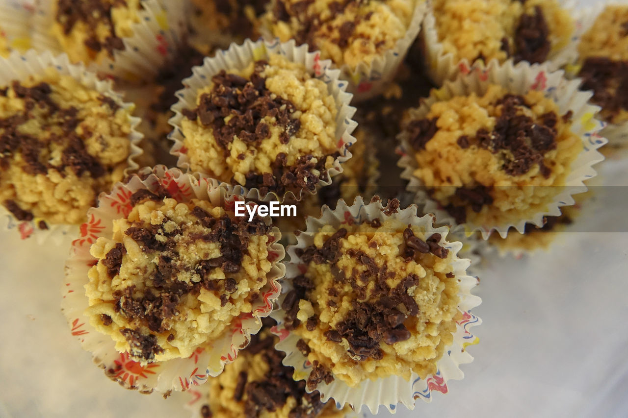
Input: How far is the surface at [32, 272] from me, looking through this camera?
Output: Relative to the camera, the surface at [32, 272] sits at a depth of 13.5 centimetres.
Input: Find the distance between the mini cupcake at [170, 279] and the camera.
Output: The depth of the mini cupcake at [170, 279] is 9.9 centimetres.
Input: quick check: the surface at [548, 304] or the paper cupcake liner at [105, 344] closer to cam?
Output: Weighing the surface at [548, 304] against the paper cupcake liner at [105, 344] for camera distance, the nearer is the paper cupcake liner at [105, 344].
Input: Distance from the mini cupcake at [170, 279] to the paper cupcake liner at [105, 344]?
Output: Measured point to point, the paper cupcake liner at [105, 344] and the mini cupcake at [170, 279] are 2.5 centimetres apart.
